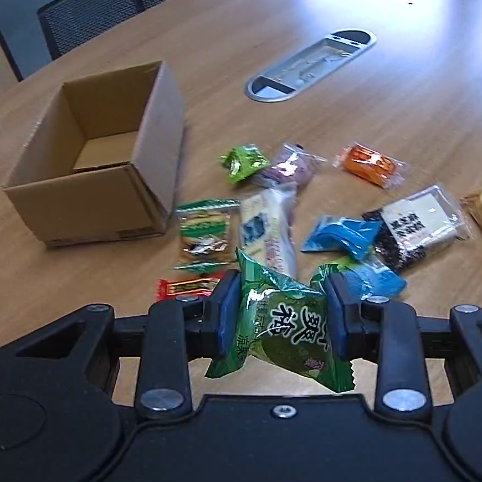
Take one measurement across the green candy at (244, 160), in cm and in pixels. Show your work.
Actual span ≈ 4.0 cm
Edges: (229, 169), (261, 151)
Span in the image = √((261 - 229)² + (169 - 151)²) = 37 px
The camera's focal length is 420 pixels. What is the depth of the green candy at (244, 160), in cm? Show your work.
Depth = focal length · actual span / span in the image = 420 · 4.0 / 37 = 45.4 cm
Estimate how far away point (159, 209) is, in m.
0.395
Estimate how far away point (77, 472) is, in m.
0.038
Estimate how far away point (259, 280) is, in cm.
13.3
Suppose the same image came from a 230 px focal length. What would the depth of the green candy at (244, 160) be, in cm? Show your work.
Depth = focal length · actual span / span in the image = 230 · 4.0 / 37 = 24.9 cm
